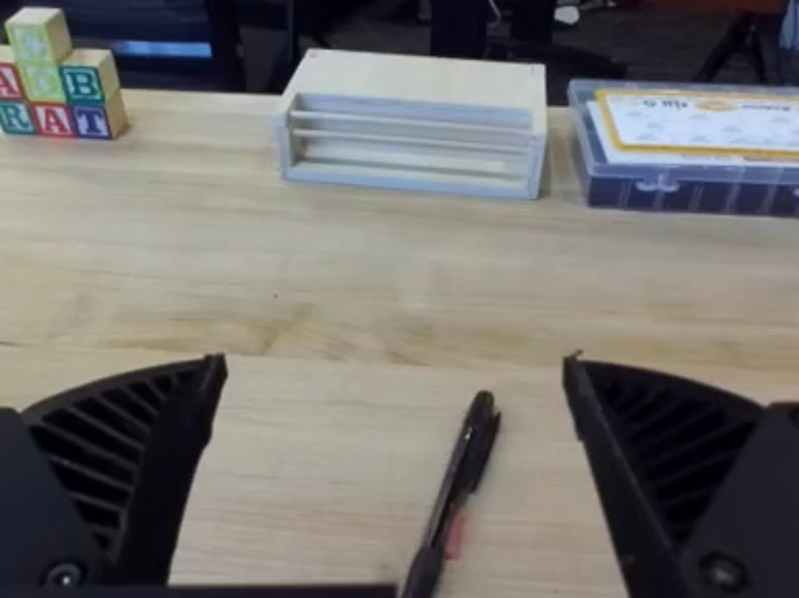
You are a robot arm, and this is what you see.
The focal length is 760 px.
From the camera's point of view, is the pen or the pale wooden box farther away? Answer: In terms of distance to the camera, between the pale wooden box and the pen the larger belongs to the pale wooden box.
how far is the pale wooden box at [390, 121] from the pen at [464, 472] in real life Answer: The distance of the pen at [464, 472] from the pale wooden box at [390, 121] is about 28.0 centimetres.
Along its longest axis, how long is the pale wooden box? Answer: Based on the photo, the length of the pale wooden box is estimated at 18.1 centimetres.
